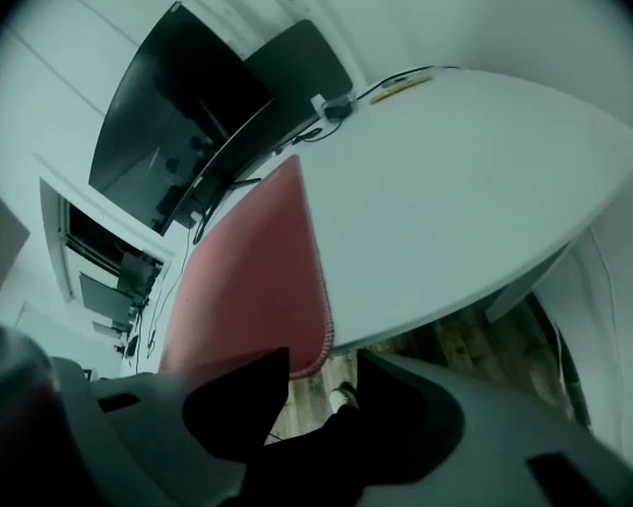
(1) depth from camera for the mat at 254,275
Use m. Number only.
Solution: 0.203
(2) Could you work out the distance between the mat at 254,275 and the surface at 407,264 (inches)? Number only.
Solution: 6.4
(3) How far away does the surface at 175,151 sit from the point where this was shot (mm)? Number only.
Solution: 373
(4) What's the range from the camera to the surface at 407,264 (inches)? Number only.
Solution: 4.3
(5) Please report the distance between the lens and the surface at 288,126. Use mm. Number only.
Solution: 475
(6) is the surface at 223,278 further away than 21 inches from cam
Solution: no
